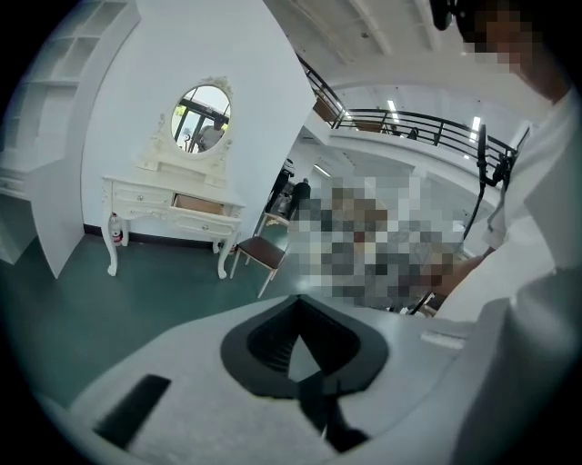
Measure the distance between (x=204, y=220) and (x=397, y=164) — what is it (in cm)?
341.5

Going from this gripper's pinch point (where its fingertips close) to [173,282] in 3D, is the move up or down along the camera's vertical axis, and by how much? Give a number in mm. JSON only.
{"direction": "down", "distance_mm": 376}

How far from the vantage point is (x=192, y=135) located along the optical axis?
842mm

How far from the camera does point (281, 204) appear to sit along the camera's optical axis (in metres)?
4.51

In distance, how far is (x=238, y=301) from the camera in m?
1.08

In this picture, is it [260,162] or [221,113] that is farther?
[260,162]

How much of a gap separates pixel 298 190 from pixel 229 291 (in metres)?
3.61

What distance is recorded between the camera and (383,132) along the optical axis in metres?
2.51

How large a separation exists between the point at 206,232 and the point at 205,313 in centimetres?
66.0

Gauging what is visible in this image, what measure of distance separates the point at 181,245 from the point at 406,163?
378.7 centimetres

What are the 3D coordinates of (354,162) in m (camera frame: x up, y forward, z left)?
(2.278, 4.012, -1.977)

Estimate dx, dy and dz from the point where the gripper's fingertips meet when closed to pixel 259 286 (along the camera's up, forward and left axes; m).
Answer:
(-0.525, 1.243, 0.365)

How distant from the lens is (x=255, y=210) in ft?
5.22

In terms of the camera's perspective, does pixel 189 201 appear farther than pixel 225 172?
No

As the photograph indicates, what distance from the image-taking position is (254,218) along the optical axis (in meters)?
1.64

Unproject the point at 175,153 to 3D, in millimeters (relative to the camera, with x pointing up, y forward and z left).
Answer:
(633, 812, 949)

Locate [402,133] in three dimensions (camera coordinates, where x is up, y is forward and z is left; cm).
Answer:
(217.1, 215.3, -238.6)

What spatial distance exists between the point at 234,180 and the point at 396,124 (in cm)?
355.4

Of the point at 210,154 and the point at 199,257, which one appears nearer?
the point at 210,154

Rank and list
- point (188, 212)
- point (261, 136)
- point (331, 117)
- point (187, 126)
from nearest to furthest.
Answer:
point (188, 212), point (187, 126), point (261, 136), point (331, 117)

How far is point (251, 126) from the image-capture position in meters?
1.06

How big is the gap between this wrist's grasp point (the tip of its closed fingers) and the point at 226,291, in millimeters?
1265

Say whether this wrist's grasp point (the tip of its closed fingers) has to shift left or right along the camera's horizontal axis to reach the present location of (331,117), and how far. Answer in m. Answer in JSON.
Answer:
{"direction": "right", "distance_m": 1.004}

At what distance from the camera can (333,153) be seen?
4.06m

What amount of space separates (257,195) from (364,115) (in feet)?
11.96

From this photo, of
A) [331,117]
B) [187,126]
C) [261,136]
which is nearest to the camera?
[187,126]

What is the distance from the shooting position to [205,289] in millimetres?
1010
